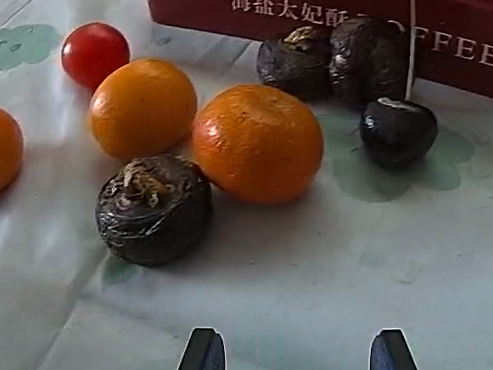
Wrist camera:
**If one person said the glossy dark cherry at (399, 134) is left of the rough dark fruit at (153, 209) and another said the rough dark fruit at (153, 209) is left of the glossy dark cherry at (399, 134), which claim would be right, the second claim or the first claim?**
the second claim

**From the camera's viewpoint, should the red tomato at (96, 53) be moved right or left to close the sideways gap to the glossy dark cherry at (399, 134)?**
right

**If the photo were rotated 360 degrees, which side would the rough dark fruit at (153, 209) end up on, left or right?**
left

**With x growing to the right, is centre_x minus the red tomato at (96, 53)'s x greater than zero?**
yes

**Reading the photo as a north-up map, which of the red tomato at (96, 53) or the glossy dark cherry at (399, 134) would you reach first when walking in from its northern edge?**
the red tomato

